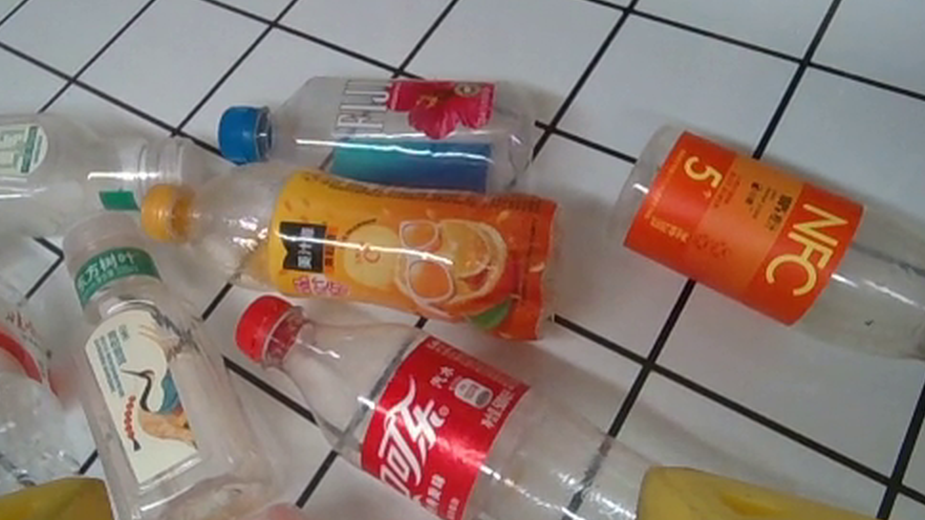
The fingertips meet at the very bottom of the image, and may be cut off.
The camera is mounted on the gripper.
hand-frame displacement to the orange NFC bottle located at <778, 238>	Right 16.5 cm / down 6.1 cm / forward 19.8 cm
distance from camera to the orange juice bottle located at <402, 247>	32.5 cm
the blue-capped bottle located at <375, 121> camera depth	37.0 cm
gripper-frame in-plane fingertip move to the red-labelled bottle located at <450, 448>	Right 3.2 cm / down 11.9 cm
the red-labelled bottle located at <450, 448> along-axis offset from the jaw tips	14.3 cm
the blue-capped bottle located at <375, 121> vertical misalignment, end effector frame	Down 4.3 cm
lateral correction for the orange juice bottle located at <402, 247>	Right
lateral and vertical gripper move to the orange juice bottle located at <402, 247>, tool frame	Right 1.7 cm / down 7.7 cm
